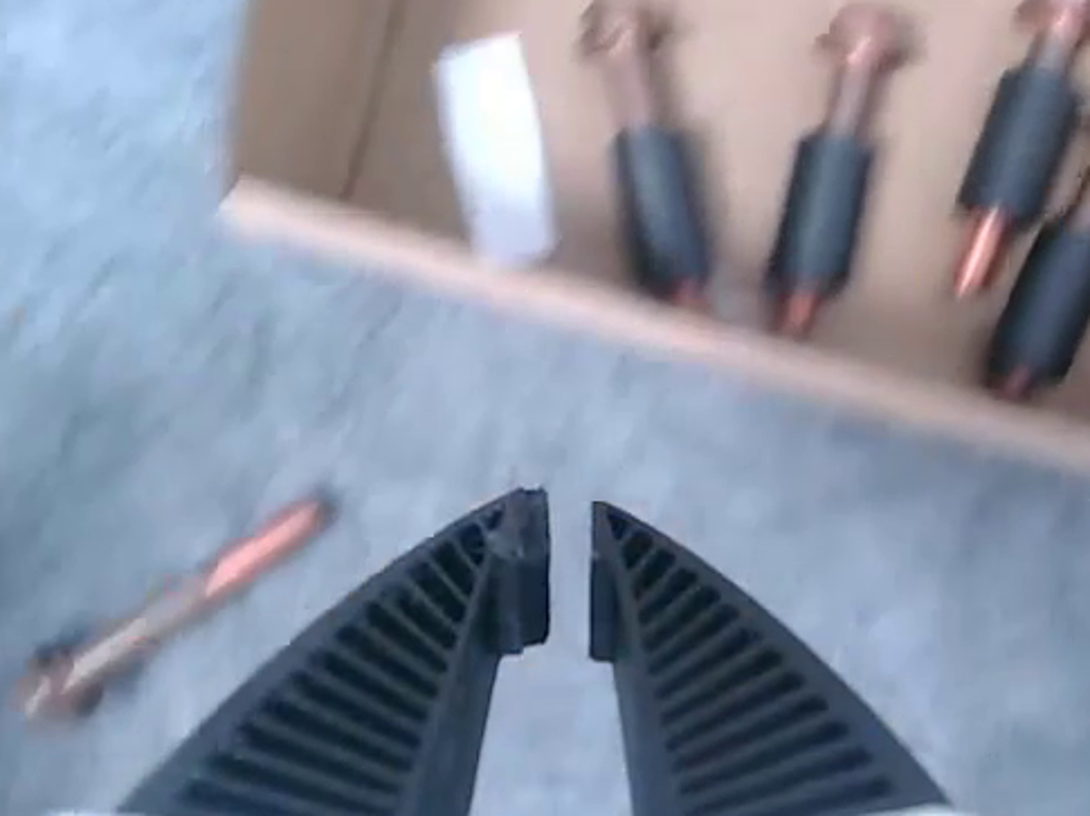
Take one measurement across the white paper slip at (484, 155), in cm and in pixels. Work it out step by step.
True size ≈ 2.2 cm
Edges: (449, 163), (543, 144)
Size in pixels = √((543 - 449)² + (163 - 144)²) = 96 px
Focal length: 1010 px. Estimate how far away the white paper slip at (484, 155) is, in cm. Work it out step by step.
Distance from the camera = focal length · true size / size in pixels = 1010 · 2.2 / 96 = 23.1 cm
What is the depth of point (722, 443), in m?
0.234
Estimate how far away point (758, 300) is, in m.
0.234
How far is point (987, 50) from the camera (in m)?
0.238
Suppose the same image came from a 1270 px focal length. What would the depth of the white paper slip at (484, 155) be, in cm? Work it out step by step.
Distance from the camera = focal length · true size / size in pixels = 1270 · 2.2 / 96 = 29.1 cm
